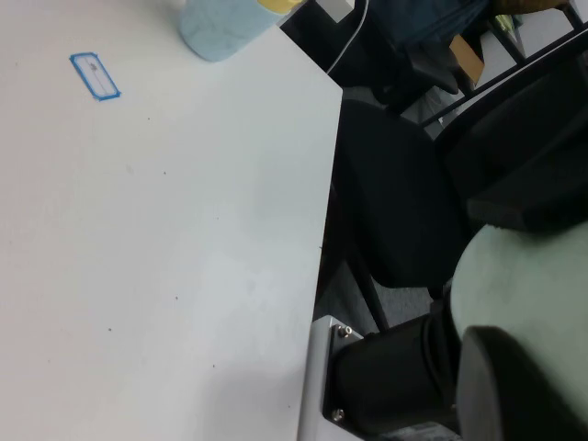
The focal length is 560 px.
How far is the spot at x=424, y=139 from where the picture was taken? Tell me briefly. Maybe 162.9 cm.
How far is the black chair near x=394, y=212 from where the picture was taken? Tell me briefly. Maybe 127.2 cm.
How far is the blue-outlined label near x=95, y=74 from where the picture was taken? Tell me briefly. Maybe 42.0 cm.
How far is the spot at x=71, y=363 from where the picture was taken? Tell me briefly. Maybe 31.0 cm.
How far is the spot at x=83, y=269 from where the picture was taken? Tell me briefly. Maybe 34.1 cm.
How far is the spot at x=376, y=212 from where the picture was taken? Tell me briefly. Maybe 120.7 cm.
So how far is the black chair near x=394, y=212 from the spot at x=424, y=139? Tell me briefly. Straight line: 44.6 cm.
